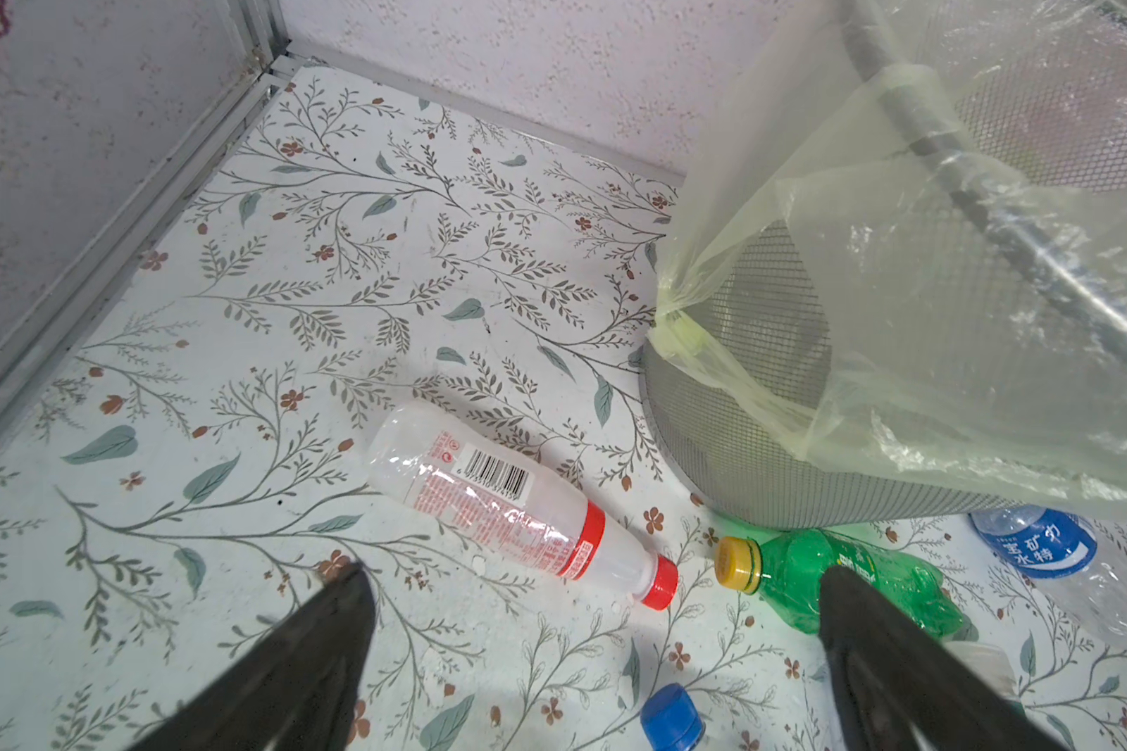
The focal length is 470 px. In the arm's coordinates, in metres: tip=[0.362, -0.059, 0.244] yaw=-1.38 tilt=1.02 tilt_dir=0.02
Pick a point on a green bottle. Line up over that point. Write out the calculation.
Green bottle: at (780, 567)
Going straight down, the gripper lands at: (509, 609)
Offset right in the picture ≈ 0.170 m
Offset up in the picture ≈ 0.022 m
Picture right, in the arm's axes = (cos(yaw), sin(yaw)) = (cos(-1.38), sin(-1.38)) = (0.190, -0.982)
Picture up, in the arm's axes = (-sin(yaw), cos(yaw)) = (0.982, 0.190)
Move = offset right × picture right + offset up × picture up = 0.170 × (0.190, -0.982) + 0.022 × (0.982, 0.190) = (0.054, -0.163) m
Goal = tip + move = (0.362, -0.059) + (0.054, -0.163) = (0.416, -0.222) m
Length of the move = √(0.054² + (-0.163)²) = 0.172 m
Lined up to begin with (within 0.02 m)? 0.172 ≥ 0.02, so no
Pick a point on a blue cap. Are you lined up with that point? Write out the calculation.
Blue cap: at (672, 723)
Going straight down, the gripper lands at: (509, 609)
Offset right in the picture ≈ 0.088 m
Offset up in the picture ≈ -0.051 m
Picture right, in the arm's axes = (cos(yaw), sin(yaw)) = (cos(-1.38), sin(-1.38)) = (0.190, -0.982)
Picture up, in the arm's axes = (-sin(yaw), cos(yaw)) = (0.982, 0.190)
Move = offset right × picture right + offset up × picture up = 0.088 × (0.190, -0.982) + (-0.051) × (0.982, 0.190) = (-0.033, -0.096) m
Goal = tip + move = (0.362, -0.059) + (-0.033, -0.096) = (0.329, -0.155) m
Length of the move = √((-0.033)² + (-0.096)²) = 0.102 m
Lined up (within 0.02 m)? 0.102 ≥ 0.02, so no
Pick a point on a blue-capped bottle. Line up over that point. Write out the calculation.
Blue-capped bottle: at (1038, 544)
Going straight down, the gripper lands at: (509, 609)
Offset right in the picture ≈ 0.403 m
Offset up in the picture ≈ 0.041 m
Picture right, in the arm's axes = (cos(yaw), sin(yaw)) = (cos(-1.38), sin(-1.38)) = (0.190, -0.982)
Picture up, in the arm's axes = (-sin(yaw), cos(yaw)) = (0.982, 0.190)
Move = offset right × picture right + offset up × picture up = 0.403 × (0.190, -0.982) + 0.041 × (0.982, 0.190) = (0.117, -0.388) m
Goal = tip + move = (0.362, -0.059) + (0.117, -0.388) = (0.479, -0.447) m
Length of the move = √(0.117² + (-0.388)²) = 0.405 m
Lined up to begin with (within 0.02 m)? 0.405 ≥ 0.02, so no
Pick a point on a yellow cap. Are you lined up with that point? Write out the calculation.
Yellow cap: at (737, 570)
Going straight down, the gripper lands at: (509, 609)
Offset right in the picture ≈ 0.138 m
Offset up in the picture ≈ 0.020 m
Picture right, in the arm's axes = (cos(yaw), sin(yaw)) = (cos(-1.38), sin(-1.38)) = (0.190, -0.982)
Picture up, in the arm's axes = (-sin(yaw), cos(yaw)) = (0.982, 0.190)
Move = offset right × picture right + offset up × picture up = 0.138 × (0.190, -0.982) + 0.020 × (0.982, 0.190) = (0.046, -0.132) m
Goal = tip + move = (0.362, -0.059) + (0.046, -0.132) = (0.408, -0.191) m
Length of the move = √(0.046² + (-0.132)²) = 0.140 m
Lined up (within 0.02 m)? 0.140 ≥ 0.02, so no
